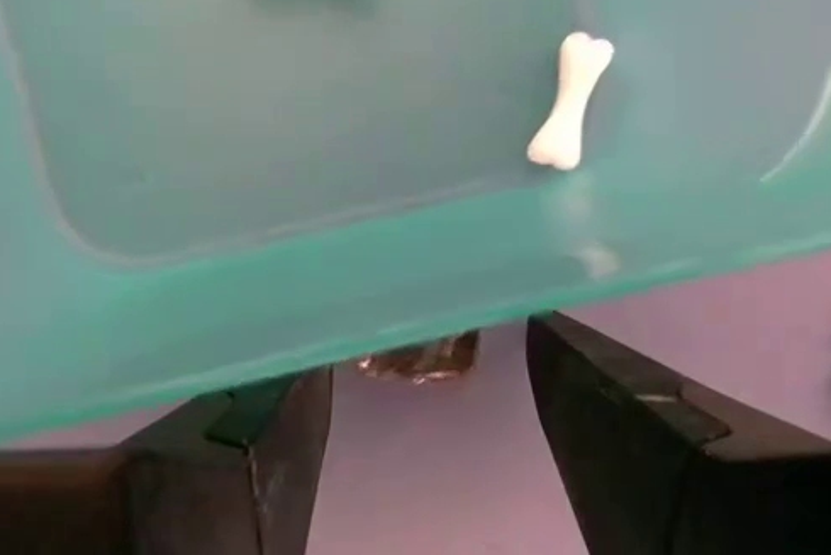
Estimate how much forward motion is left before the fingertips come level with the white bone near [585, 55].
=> 1.6 cm.
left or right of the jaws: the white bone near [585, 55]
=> Right.
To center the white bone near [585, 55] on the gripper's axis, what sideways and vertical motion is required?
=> 3.0 cm right, 5.3 cm up.
